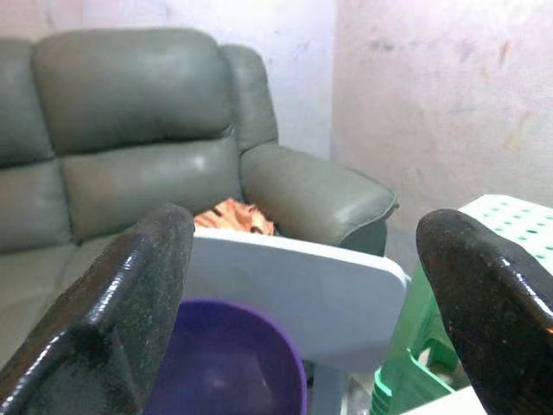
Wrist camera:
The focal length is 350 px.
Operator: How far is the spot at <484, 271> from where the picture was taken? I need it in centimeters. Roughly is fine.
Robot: Looks like 7 centimeters.
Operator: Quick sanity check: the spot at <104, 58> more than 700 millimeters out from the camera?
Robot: Yes
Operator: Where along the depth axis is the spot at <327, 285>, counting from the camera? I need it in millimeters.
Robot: Roughly 483 millimeters.
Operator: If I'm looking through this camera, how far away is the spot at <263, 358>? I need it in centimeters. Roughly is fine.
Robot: That's 46 centimeters.
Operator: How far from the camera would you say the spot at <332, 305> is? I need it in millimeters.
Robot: It's 491 millimeters away.
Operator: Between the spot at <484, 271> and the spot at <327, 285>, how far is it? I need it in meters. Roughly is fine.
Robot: That's roughly 0.43 meters.
